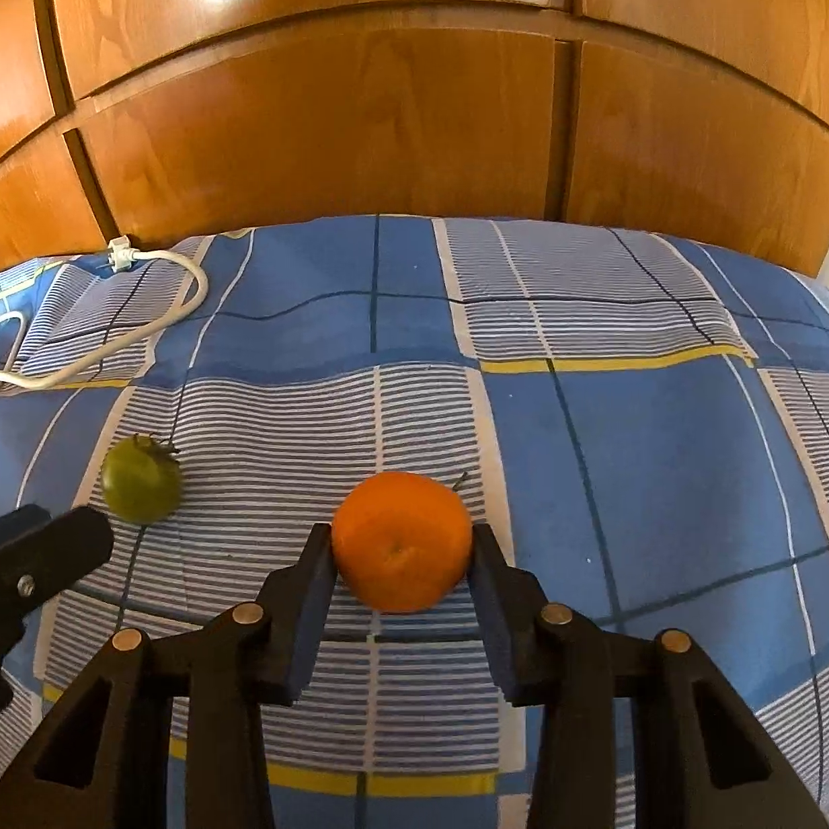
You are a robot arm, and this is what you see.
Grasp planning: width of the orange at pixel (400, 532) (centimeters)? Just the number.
4

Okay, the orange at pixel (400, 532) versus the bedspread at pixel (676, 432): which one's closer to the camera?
orange

